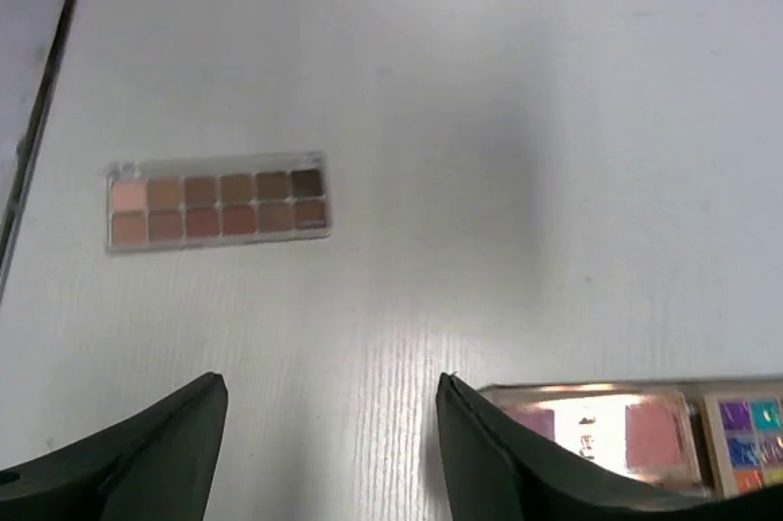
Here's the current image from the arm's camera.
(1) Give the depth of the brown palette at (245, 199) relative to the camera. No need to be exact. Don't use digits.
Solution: three hundred thirteen millimetres
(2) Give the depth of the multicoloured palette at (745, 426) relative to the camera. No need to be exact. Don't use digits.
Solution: two hundred ninety-two millimetres
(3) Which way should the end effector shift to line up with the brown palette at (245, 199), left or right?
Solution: left
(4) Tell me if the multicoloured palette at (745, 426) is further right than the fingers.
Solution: yes
